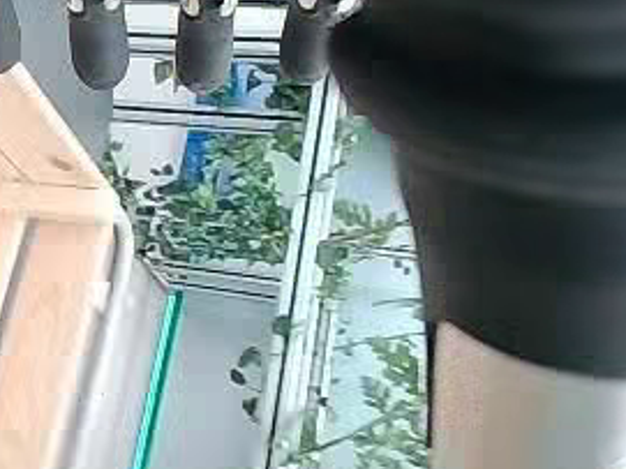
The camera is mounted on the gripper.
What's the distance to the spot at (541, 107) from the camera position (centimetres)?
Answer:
6.8
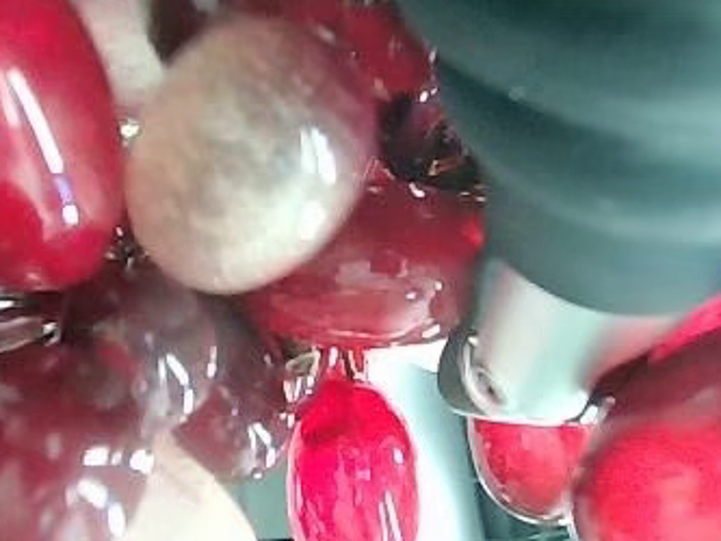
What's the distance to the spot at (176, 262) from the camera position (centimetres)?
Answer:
8.0
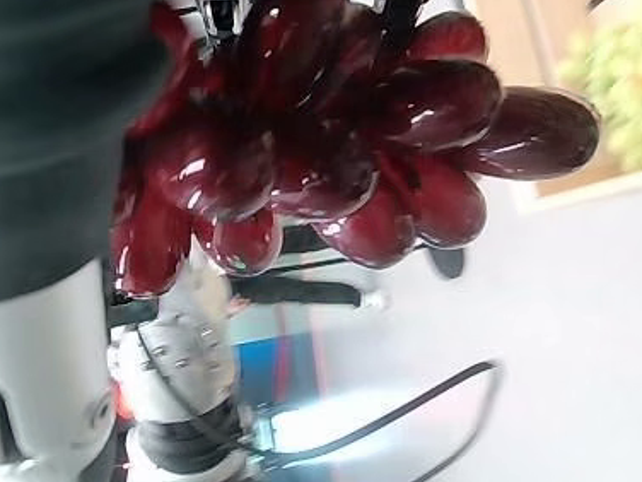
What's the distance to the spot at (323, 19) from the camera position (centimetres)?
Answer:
10.6
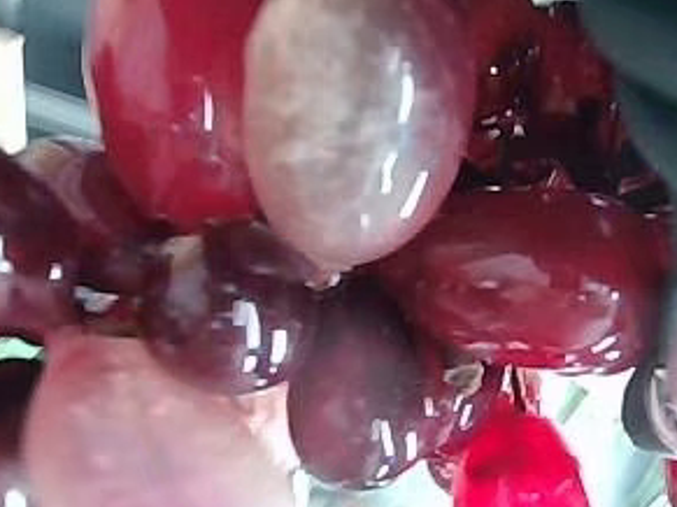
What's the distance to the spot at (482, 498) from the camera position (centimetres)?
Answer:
10.5
